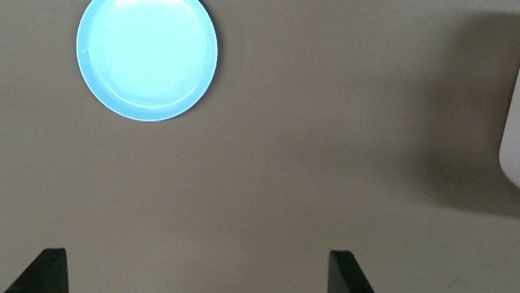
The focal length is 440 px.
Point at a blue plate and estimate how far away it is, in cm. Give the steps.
Position in the image: (148, 49)
Edge pixels: (76, 48), (218, 48)
Size in pixels = 218 − 76 = 142 px
Physical size ≈ 18.7 cm
Distance = focal length × physical size ÷ size in pixels = 440 × 18.7 ÷ 142 = 57.9 cm
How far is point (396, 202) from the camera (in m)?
0.594
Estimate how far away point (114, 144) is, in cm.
61.6
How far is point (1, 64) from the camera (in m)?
0.610
